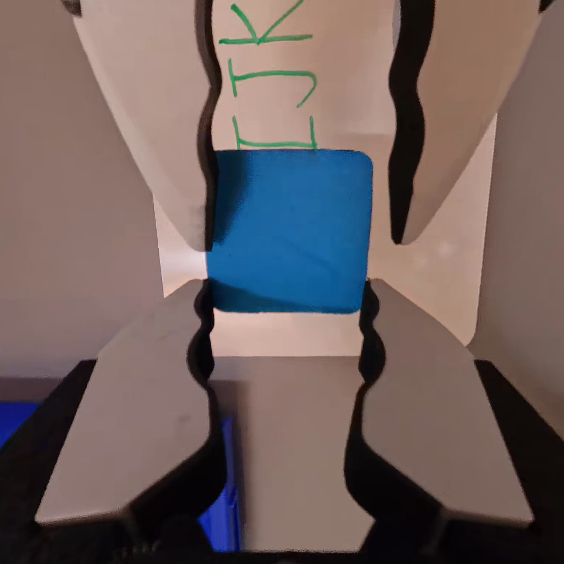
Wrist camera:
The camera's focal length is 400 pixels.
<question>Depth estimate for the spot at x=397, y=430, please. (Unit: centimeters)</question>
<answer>7.1 centimeters</answer>
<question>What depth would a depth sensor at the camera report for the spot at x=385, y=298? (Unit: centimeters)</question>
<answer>11.3 centimeters</answer>
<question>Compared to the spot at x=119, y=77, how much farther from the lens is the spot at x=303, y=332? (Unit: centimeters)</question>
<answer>21.4 centimeters</answer>
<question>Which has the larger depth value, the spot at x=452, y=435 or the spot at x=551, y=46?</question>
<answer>The spot at x=551, y=46</answer>
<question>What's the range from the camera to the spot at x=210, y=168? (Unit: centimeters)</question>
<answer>9.7 centimeters</answer>
